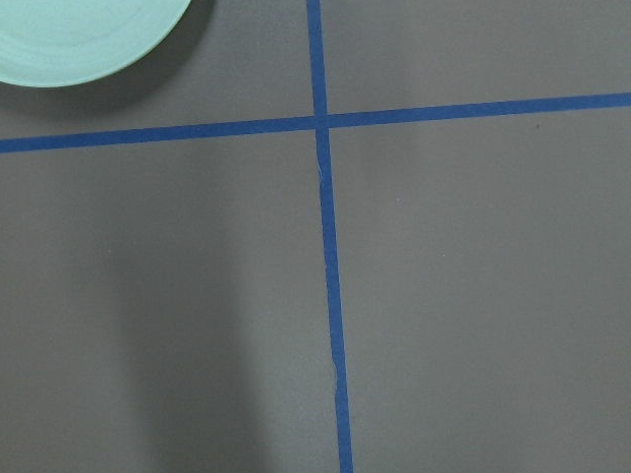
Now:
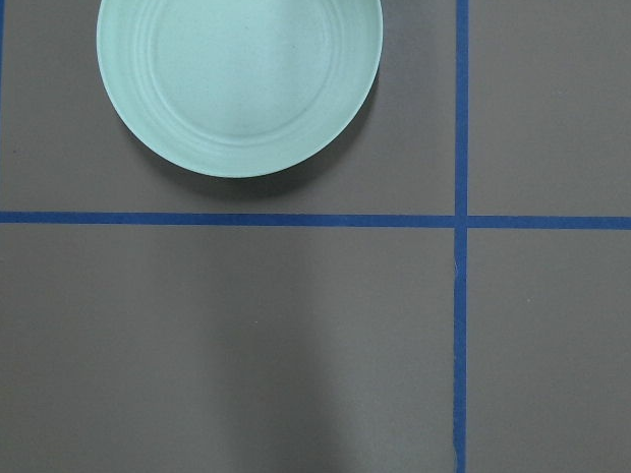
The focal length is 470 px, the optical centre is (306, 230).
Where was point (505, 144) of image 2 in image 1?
[360, 35]
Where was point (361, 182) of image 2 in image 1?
[211, 87]
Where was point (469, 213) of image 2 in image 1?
[329, 112]
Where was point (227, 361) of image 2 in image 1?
[83, 297]
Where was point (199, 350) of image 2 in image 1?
[51, 289]
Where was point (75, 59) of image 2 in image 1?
out of view
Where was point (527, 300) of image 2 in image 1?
[396, 199]
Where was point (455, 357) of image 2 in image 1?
[327, 267]
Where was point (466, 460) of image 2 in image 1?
[348, 372]
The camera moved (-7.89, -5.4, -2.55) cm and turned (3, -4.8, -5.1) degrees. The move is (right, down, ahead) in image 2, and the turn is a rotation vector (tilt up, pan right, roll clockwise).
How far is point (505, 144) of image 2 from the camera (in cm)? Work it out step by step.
Same point in image 1: (360, 35)
Lens distortion: small
Without the rotation = (360, 35) rotated by (-3, 4.8, 5.1) degrees = (415, 68)
Disparity in x = 415 - 505 = -90 px
Pixels from centre = 415 - 306 = 109 px
Depth = (focal length * move right - pixels from centre * move ahead) / disparity = (470 * (-7.89) - 109 * (-2.55)) / (-90) = (-3708.3 - (-277.95)) / (-90) = -3430.35 / (-90) = 38.1 cm
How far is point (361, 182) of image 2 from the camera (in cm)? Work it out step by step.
Same point in image 1: (211, 87)
Lens distortion: small
Without the rotation = (211, 87) rotated by (-3, 4.8, 5.1) degrees = (264, 109)
Disparity in x = 264 - 361 = -97 px
Pixels from centre = 264 - 306 = -42 px
Depth = (focal length * move right - pixels from centre * move ahead) / disparity = (470 * (-7.89) - (-42) * (-2.55)) / (-97) = (-3708.3 - 107.1) / (-97) = -3815.4 / (-97) = 39.3 cm
